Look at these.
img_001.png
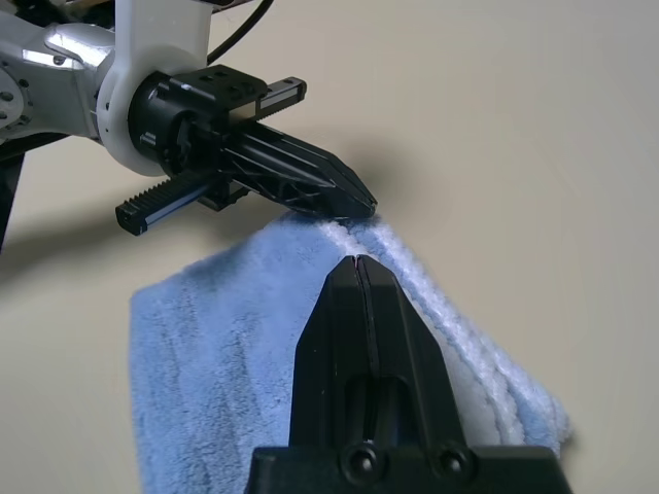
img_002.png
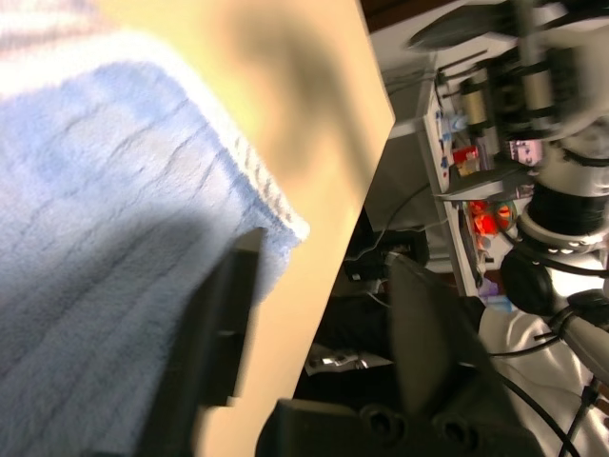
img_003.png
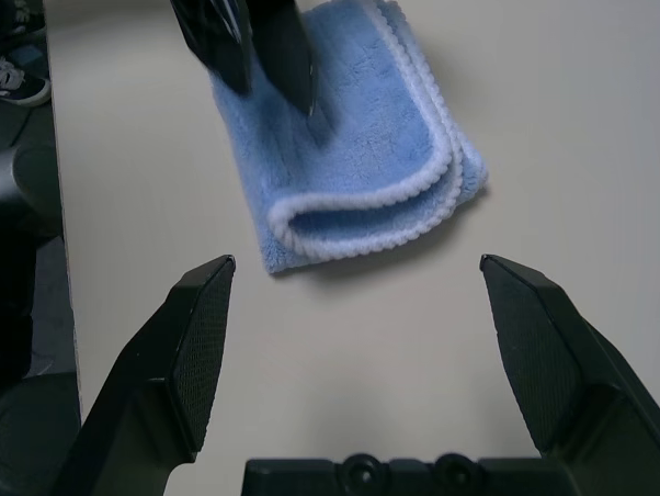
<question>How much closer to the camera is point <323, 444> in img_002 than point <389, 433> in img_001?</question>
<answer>2.8 cm</answer>
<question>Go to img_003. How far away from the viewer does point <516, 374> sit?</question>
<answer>10.3 cm</answer>
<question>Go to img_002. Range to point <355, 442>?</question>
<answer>5.7 cm</answer>
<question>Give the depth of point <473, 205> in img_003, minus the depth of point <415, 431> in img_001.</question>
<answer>16.8 cm</answer>
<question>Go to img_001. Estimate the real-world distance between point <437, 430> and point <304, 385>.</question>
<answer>2.7 cm</answer>
